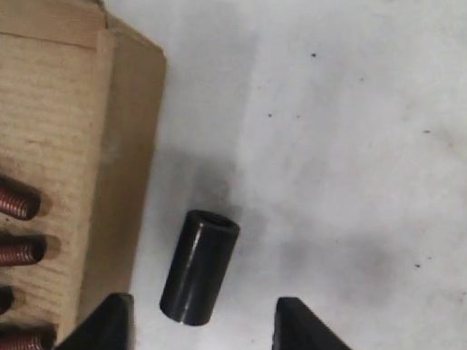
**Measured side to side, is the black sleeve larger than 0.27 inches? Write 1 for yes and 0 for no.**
1

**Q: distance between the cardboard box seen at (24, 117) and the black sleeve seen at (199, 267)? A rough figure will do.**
3 inches

